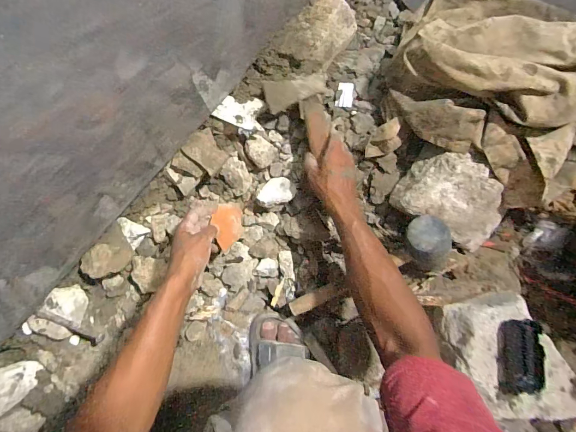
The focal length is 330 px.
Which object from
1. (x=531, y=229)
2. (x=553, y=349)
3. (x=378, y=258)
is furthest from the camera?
(x=531, y=229)

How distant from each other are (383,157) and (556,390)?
0.482 meters

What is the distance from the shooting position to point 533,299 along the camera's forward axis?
75.3 cm

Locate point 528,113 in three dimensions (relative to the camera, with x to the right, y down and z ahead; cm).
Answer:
(33.9, -14.5, 46.7)

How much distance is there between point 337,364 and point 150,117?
1.878 ft

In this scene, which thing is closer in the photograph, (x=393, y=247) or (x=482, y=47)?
(x=482, y=47)

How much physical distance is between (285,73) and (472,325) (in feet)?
1.727

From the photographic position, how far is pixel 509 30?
0.478 metres

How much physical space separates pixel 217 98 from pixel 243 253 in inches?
10.76

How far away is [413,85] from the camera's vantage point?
21.34 inches

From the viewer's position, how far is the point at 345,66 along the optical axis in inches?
24.19

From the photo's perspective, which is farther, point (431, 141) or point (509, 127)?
point (431, 141)

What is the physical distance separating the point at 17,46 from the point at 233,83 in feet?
1.274

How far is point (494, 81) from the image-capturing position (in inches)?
18.27

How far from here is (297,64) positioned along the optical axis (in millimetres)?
574

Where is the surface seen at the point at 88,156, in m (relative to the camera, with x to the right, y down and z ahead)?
(-0.361, -0.107, 0.600)

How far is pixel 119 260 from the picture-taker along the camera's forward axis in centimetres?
53.1

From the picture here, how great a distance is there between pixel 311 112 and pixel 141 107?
0.299 metres

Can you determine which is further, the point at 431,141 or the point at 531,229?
the point at 531,229

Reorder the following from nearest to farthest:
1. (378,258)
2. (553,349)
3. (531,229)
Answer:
1. (378,258)
2. (553,349)
3. (531,229)

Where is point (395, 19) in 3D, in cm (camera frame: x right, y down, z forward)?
(20.4, -37.4, 63.0)

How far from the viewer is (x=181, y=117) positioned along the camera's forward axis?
2.009ft

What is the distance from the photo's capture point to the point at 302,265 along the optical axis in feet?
2.124
